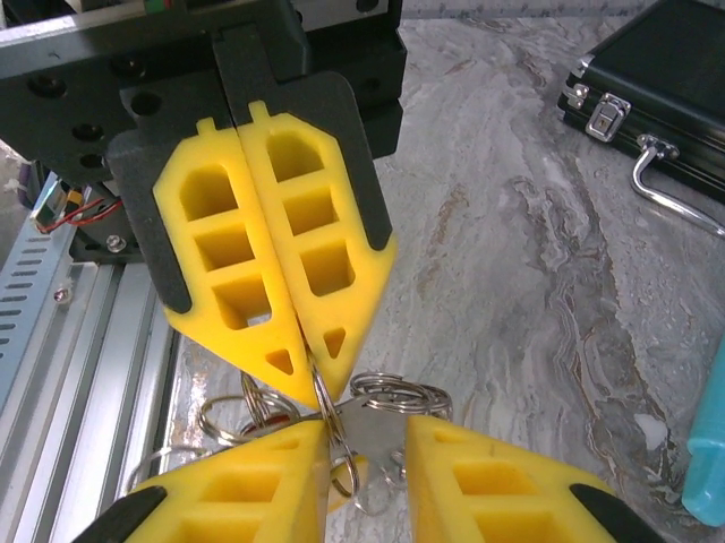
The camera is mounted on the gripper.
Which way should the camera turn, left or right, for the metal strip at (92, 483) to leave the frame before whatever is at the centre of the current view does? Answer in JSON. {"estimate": "right"}
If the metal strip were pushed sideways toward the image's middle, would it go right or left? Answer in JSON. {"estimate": "right"}
